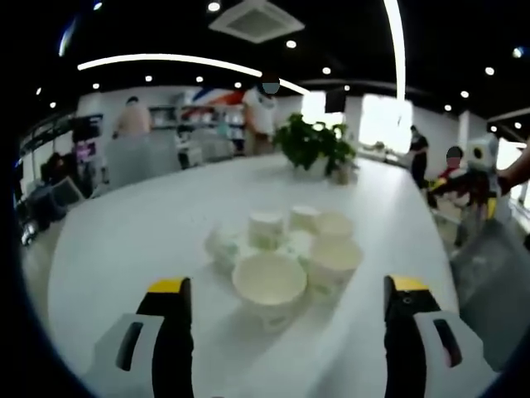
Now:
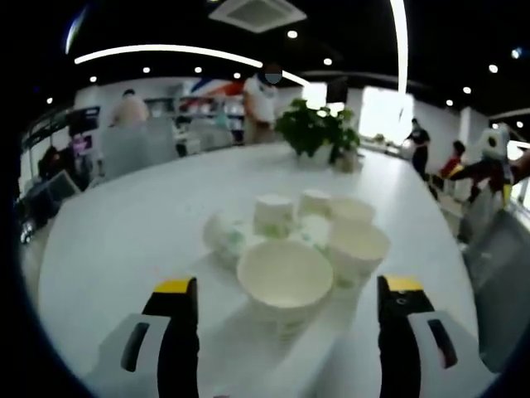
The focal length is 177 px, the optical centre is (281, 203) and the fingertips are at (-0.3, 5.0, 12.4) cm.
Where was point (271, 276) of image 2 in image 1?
[259, 282]
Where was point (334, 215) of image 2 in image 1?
[318, 231]
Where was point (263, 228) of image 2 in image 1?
[256, 241]
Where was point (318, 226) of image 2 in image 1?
[302, 241]
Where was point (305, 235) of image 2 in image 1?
[290, 248]
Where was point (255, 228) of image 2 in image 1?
[249, 241]
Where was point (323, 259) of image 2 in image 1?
[301, 270]
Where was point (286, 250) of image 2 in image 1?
[272, 263]
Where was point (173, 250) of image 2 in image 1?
[178, 259]
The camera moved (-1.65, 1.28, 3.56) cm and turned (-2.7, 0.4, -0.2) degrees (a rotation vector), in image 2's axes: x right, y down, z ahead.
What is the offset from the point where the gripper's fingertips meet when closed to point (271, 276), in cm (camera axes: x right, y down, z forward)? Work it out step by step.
Same point in image 1: (259, 282)
Lens distortion: too large to triangulate
Depth ≈ 13.1 cm
Right of the camera ≈ -0.8 cm
Down from the camera ≈ 5.8 cm
From the fingertips = (right, down, depth) − fingertips = (-0.8, 5.8, 13.1) − (-0.3, 5.0, 12.4) = (-0.5, 0.8, 0.7) cm
Would closing now pinch that exact spot? maybe
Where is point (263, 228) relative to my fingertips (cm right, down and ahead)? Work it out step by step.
Same point in image 1: (256, 241)
Lens distortion: small
With the camera's turn undone = (256, 241) rotated by (2.7, -0.4, 0.2) degrees = (255, 232)
Parallax in x = 255 − 263 = -8 px, too small to triangulate
Depth ≈ 23.6 cm
Right of the camera = (x − centre x) × depth ÷ focal length = (263 − 281) × 23.6 ÷ 177 = -2.4 cm
Down from the camera = (y − centre y) × depth ÷ focal length = (228 − 203) × 23.6 ÷ 177 = 3.3 cm
From the fingertips = (right, down, depth) − fingertips = (-2.4, 3.3, 23.6) − (-0.3, 5.0, 12.4) = (-2.1, -1.7, 11.2) cm
Would closing now pinch that exact spot? no
